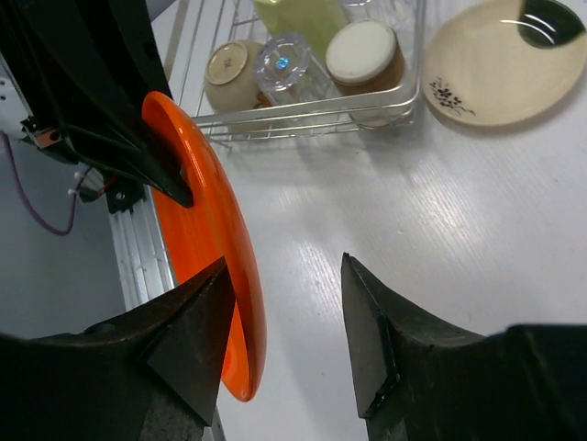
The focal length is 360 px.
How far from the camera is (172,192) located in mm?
204

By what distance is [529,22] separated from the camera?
0.370m

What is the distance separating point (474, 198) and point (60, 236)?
0.653 m

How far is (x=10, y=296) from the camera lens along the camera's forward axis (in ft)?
1.795

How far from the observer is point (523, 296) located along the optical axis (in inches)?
12.35

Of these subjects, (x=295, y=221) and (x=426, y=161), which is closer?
(x=426, y=161)

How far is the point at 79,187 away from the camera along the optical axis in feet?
2.070

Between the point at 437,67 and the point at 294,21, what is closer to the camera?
the point at 294,21

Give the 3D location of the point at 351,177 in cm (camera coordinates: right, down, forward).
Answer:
(5.9, -4.7, 41.8)

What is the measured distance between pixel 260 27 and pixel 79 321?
53.1 cm

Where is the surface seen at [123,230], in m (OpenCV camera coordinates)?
(-0.276, 0.018, 0.558)

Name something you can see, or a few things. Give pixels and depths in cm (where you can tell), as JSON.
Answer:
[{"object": "cream patterned plate", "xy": [477, 70], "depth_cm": 38.4}, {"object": "table", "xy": [440, 229], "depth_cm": 36.0}, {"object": "clear glass", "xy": [284, 62]}, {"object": "pale yellow mug", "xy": [298, 14]}, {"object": "small upturned cup", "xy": [228, 75], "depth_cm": 42.3}, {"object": "brown-sided cup", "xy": [367, 56], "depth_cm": 31.8}]

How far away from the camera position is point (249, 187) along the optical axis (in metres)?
0.477

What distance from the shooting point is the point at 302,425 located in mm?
365

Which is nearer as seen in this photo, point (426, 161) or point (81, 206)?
point (426, 161)

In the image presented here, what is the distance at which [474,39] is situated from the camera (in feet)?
1.289

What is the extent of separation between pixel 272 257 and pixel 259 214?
0.201 feet

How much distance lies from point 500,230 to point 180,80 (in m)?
0.528
